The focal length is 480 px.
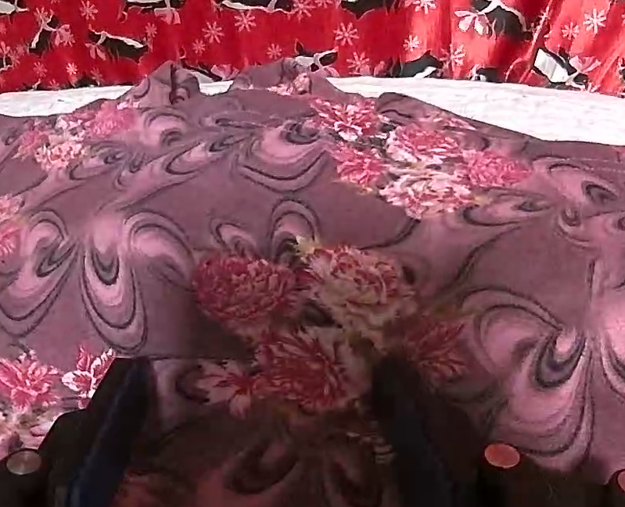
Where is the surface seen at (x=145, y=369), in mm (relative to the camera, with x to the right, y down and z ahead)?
(-38, 27, 105)

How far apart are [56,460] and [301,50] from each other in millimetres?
309

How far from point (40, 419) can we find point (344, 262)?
88 millimetres

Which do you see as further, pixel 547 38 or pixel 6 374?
pixel 547 38

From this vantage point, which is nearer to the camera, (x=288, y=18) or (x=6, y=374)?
(x=6, y=374)

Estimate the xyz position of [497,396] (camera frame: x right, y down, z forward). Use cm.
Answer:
(4.2, 3.2, 9.9)

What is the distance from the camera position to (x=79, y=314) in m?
0.12

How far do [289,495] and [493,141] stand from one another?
131 mm

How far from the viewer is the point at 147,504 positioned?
0.09m

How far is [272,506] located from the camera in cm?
9.0

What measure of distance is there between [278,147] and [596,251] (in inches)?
4.09

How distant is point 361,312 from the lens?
116 millimetres

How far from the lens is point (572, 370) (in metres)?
0.10

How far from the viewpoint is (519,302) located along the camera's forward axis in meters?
0.11

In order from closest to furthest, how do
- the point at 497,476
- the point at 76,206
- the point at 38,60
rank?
the point at 497,476 → the point at 76,206 → the point at 38,60

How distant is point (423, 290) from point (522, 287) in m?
0.03

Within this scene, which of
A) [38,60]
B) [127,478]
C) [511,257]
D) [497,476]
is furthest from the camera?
[38,60]

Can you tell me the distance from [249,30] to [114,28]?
11.5 cm

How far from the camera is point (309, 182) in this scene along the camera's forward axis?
14.2 cm

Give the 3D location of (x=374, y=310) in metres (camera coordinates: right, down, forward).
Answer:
(0.015, 0.014, 0.116)

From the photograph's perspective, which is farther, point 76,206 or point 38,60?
point 38,60

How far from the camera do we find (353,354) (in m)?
0.11

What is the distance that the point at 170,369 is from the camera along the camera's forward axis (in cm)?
10.9
